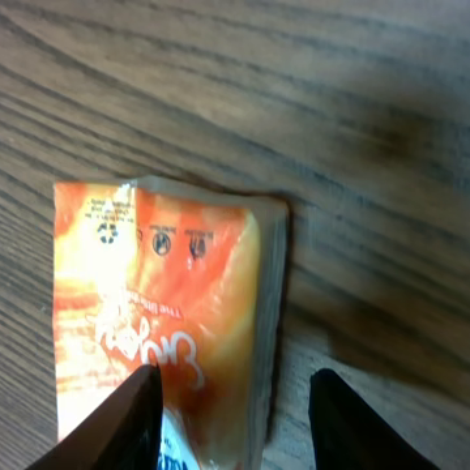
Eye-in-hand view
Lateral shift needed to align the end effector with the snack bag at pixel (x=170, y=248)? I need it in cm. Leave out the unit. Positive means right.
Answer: -1.6
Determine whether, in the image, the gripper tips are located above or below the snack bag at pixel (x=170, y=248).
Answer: below
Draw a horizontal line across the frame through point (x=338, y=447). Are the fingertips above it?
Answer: yes
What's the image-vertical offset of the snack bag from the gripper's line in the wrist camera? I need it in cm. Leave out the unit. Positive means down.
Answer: -2.8
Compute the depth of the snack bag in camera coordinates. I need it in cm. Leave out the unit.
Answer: 9.7
